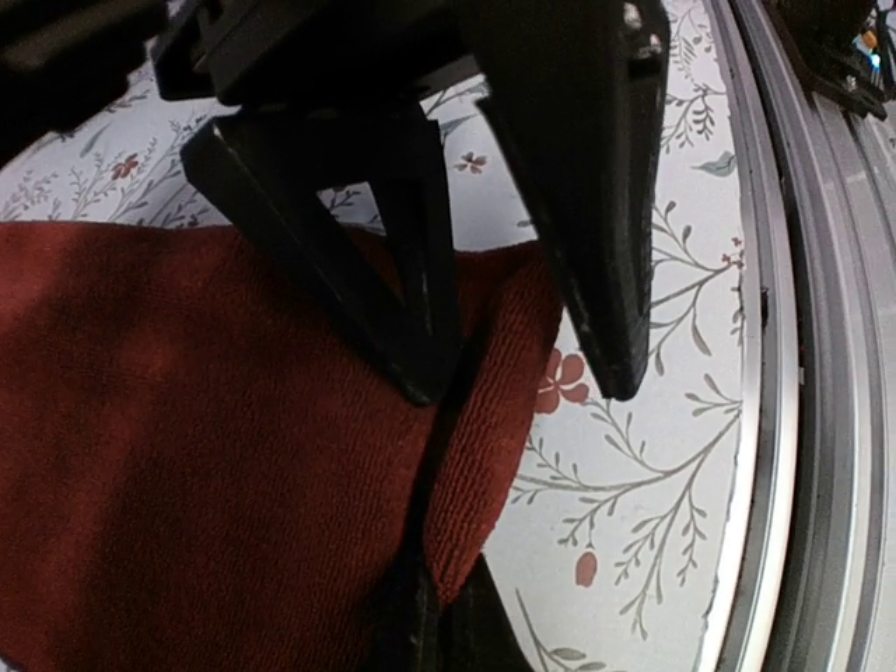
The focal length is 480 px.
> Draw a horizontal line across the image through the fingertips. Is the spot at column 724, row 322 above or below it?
above
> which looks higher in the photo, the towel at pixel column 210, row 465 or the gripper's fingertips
the towel at pixel column 210, row 465
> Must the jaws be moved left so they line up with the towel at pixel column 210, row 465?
yes
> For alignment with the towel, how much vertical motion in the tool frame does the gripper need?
up by 0.014 m
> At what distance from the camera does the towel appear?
0.102 m
